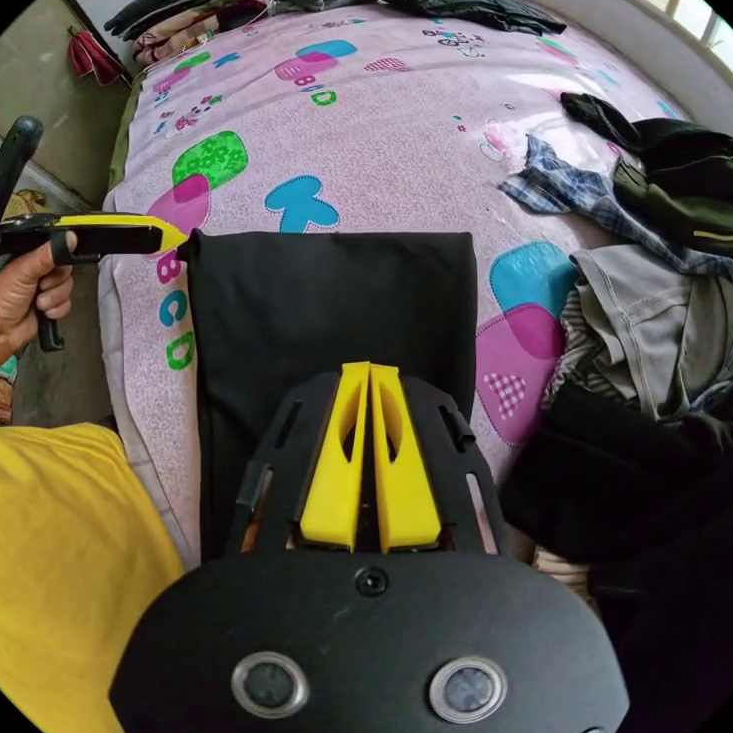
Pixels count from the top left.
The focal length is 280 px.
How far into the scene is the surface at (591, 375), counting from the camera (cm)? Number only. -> 24.3
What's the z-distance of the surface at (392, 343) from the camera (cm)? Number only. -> 24.7
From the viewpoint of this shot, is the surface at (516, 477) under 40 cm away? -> Yes
